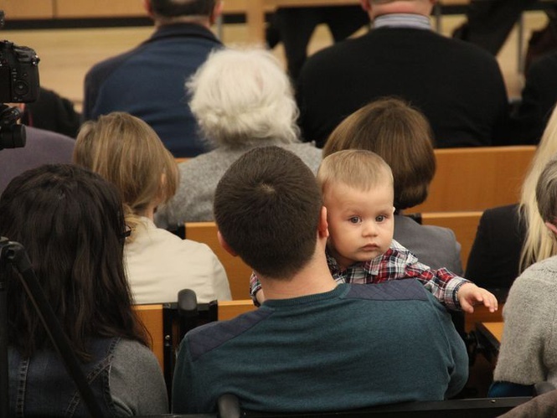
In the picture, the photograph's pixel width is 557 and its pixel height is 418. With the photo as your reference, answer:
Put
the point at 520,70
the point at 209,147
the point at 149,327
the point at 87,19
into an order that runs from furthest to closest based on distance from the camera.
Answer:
the point at 87,19 → the point at 520,70 → the point at 209,147 → the point at 149,327

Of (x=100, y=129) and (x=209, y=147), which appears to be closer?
(x=100, y=129)

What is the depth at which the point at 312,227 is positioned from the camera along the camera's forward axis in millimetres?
3426

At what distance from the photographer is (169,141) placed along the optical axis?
7.66m

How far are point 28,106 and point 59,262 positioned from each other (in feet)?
16.3

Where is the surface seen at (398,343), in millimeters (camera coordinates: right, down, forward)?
(206, 230, 3378)

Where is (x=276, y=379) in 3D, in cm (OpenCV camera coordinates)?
(0, 29, 336)

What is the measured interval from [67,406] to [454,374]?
711 millimetres

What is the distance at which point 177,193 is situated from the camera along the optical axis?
6.21 meters

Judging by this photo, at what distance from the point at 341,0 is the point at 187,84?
19.6 ft

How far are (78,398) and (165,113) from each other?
13.7ft

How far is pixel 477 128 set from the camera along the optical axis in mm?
7801

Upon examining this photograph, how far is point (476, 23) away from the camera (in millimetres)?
12947

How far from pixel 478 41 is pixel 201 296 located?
824cm

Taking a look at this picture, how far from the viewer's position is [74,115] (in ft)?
30.1

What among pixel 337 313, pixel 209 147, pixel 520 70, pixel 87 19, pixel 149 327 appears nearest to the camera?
pixel 337 313

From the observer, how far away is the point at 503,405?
3.39 meters

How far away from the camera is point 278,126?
6.32m

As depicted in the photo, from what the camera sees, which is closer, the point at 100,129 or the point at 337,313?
the point at 337,313

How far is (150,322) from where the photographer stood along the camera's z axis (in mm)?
4404

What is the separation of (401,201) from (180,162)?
1.82 meters

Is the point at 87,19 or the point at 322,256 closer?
the point at 322,256

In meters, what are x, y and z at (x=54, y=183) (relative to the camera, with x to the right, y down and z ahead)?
(-0.42, -0.05, 3.69)
